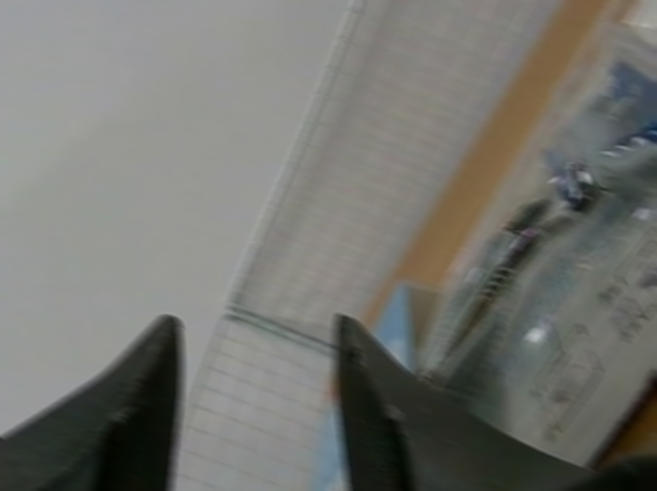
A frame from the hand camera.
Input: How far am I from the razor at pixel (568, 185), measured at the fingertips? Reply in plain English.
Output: Around 7.1 cm, I'd say.
